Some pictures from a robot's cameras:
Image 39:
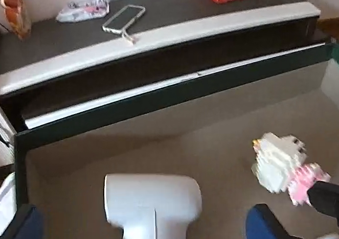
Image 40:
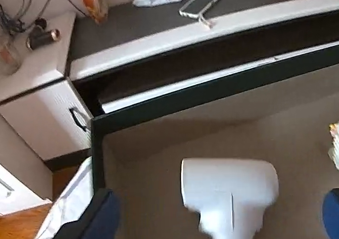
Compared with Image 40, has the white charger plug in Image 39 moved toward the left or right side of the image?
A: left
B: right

A

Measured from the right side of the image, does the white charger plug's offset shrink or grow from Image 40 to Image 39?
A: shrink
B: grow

B

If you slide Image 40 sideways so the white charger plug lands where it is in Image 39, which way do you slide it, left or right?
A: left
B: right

A

